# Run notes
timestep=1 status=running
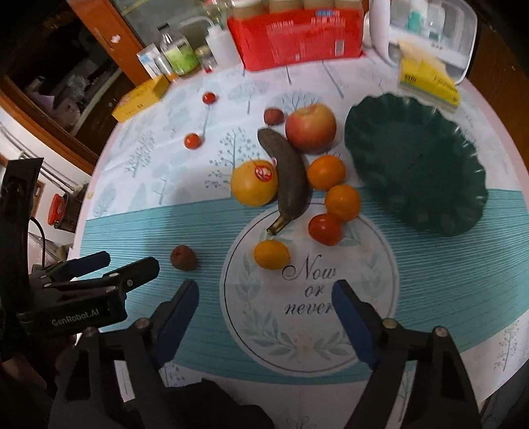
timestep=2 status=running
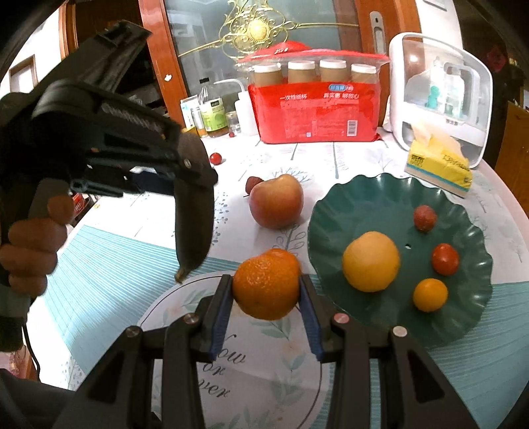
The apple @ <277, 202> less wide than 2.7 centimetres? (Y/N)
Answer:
N
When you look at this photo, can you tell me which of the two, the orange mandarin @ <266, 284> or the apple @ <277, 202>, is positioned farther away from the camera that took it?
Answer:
The apple is the more distant one.
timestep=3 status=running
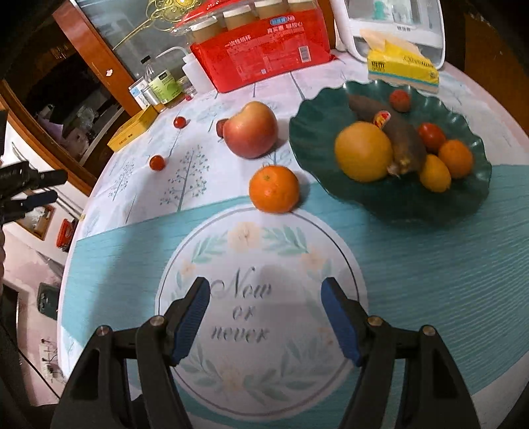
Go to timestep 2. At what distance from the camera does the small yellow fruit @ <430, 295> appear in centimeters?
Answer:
That's 12.4 centimetres.
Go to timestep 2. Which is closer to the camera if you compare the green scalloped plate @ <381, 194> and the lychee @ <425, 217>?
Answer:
The lychee is closer to the camera.
